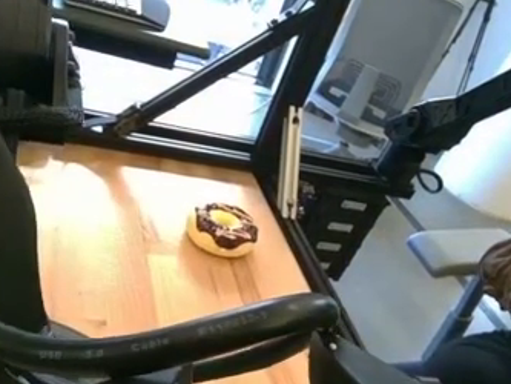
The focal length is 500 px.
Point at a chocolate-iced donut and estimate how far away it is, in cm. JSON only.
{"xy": [223, 232], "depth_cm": 55.2}
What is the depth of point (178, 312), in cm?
47.7
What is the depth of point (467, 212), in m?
3.119
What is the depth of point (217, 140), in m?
0.751
